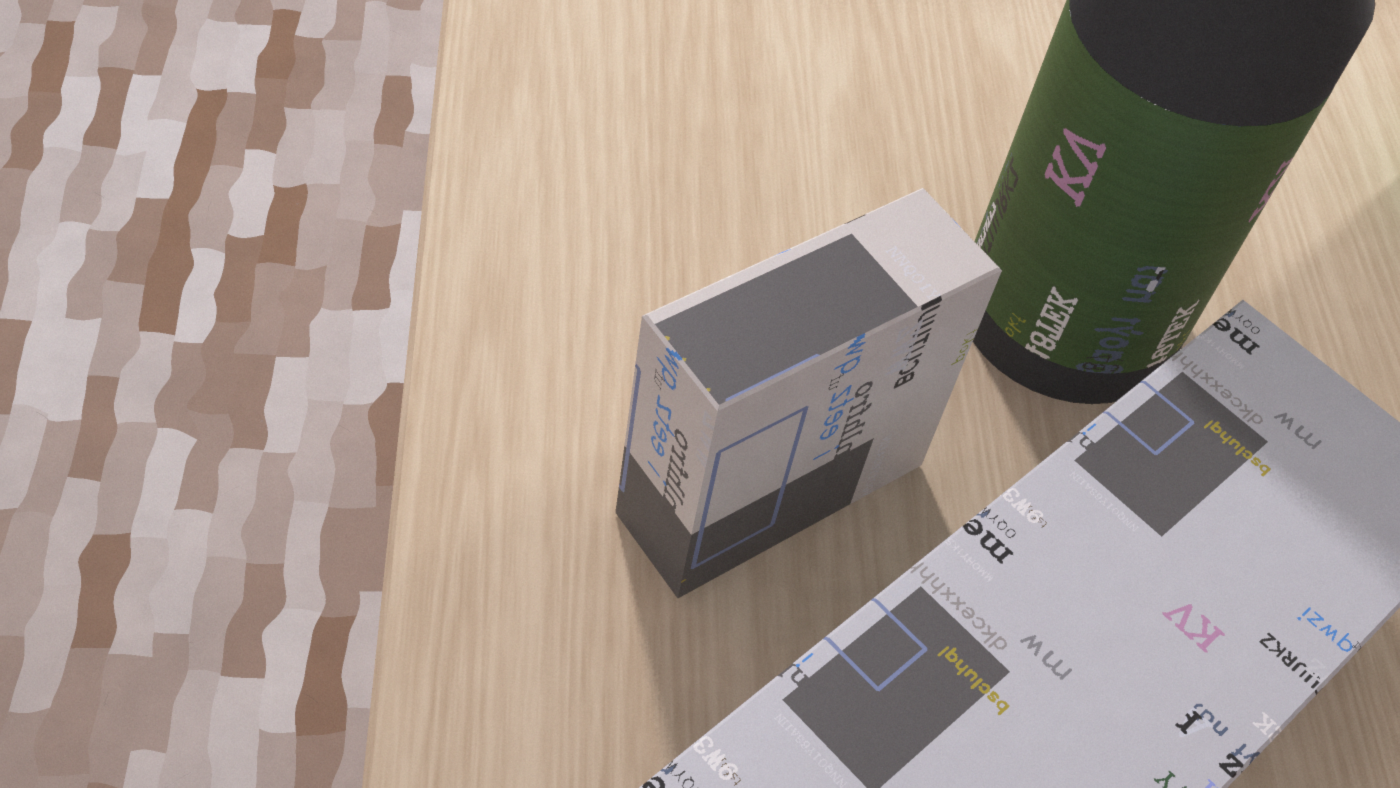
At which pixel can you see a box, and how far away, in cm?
[796, 386], 35.4 cm

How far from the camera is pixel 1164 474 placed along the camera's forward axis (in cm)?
35.4

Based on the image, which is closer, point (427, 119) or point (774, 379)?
point (774, 379)

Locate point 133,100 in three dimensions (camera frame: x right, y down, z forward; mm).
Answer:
(-512, -265, 1442)

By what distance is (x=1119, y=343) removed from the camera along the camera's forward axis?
436mm

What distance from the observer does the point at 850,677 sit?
0.316 metres

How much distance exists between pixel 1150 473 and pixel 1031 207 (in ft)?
0.310

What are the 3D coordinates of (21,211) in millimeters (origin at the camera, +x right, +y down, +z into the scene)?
(-575, -155, 1353)

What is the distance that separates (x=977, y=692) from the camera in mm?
318

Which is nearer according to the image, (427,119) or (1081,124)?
(1081,124)

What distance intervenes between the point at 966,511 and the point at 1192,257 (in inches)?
3.51

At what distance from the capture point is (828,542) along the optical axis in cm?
42.2

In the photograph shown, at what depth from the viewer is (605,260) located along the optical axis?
47.1 cm

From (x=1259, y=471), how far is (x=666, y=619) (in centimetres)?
14.7

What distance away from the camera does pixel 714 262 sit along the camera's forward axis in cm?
47.5

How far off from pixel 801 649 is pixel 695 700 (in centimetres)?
3.1

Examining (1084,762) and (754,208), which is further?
(754,208)

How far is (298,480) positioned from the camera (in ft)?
4.037
